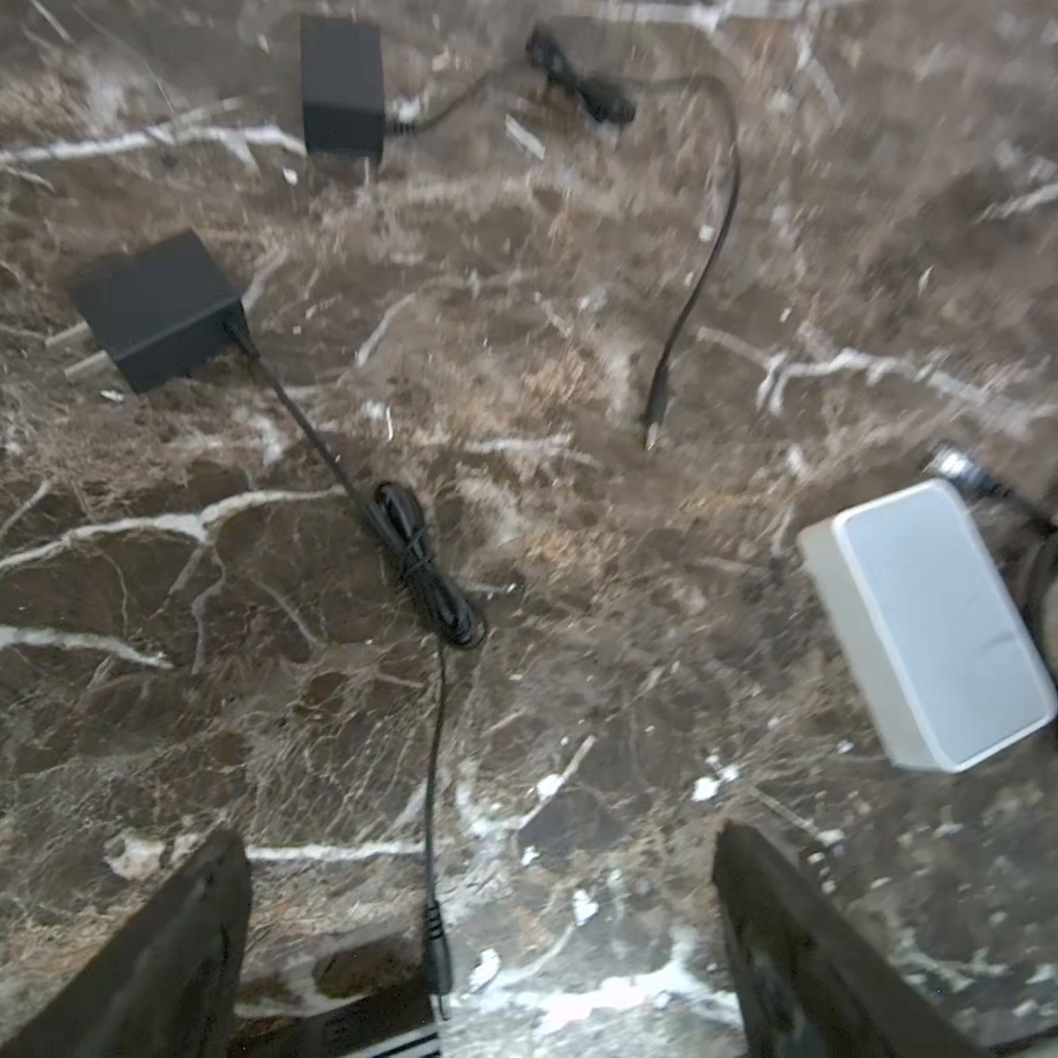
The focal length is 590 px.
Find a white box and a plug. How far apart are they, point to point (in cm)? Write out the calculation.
White box: pixel (925, 622), depth ≈ 24.6 cm
Plug: pixel (435, 953), depth ≈ 19.3 cm
Difference in the image plane ≈ 22.0 cm
Depth difference = 24.6 − 19.3 = 5.3 cm
Straight-line distance = √(difference in the image plane² + depth difference²) = √(22.0² + 5.3²) = 22.6 cm
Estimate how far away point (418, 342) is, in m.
0.26
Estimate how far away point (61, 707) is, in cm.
19.4
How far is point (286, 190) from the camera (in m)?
0.26
